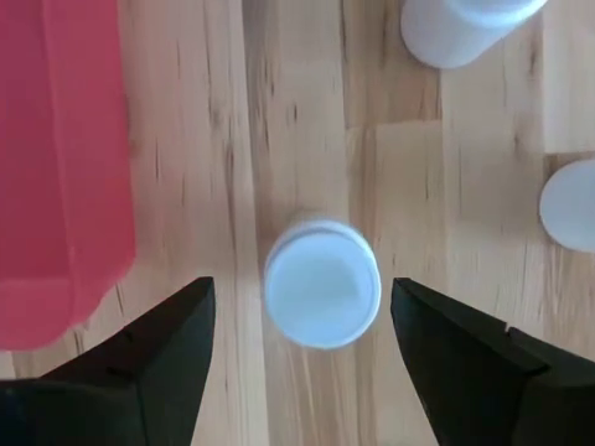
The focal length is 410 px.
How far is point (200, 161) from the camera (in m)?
0.193
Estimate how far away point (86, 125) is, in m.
0.151
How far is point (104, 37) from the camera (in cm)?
17.3
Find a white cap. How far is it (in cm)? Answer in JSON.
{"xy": [322, 286], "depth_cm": 12.1}
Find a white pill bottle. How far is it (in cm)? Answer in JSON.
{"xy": [453, 29], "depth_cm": 14.2}
